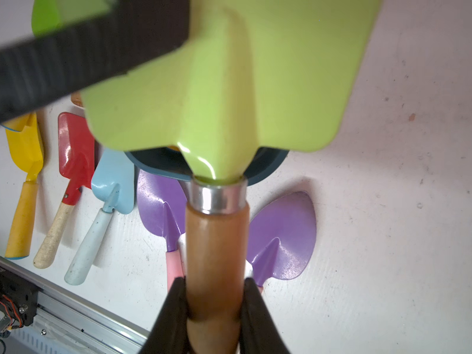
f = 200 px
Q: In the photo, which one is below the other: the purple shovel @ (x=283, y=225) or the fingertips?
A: the fingertips
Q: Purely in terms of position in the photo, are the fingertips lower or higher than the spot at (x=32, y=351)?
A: higher
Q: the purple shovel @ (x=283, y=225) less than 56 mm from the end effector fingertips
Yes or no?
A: no
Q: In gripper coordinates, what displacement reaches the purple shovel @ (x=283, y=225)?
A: 69 mm right, 53 mm down, 109 mm forward
